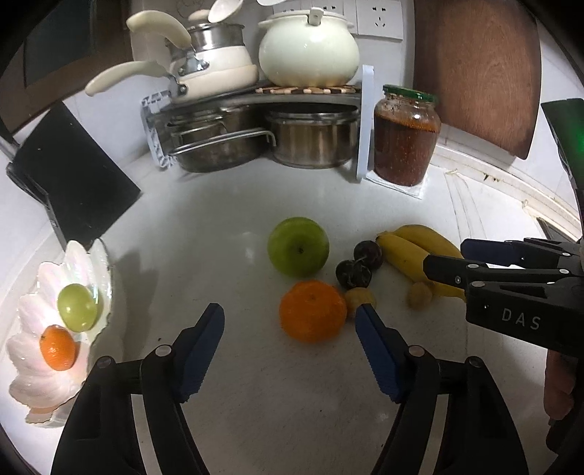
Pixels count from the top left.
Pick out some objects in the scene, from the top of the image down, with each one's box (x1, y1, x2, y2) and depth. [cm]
glass jar: [374, 85, 441, 186], 22.6 cm
stainless steel pot: [266, 103, 359, 168], 29.9 cm
stainless steel pot: [166, 105, 276, 172], 29.4 cm
green apple: [268, 217, 329, 278], 16.9 cm
yellow banana: [376, 232, 465, 300], 17.6 cm
dark purple plum: [353, 240, 383, 272], 18.4 cm
dark purple plum: [335, 260, 372, 290], 16.8 cm
small brown longan: [407, 282, 433, 311], 15.5 cm
small brown longan: [345, 287, 377, 318], 15.4 cm

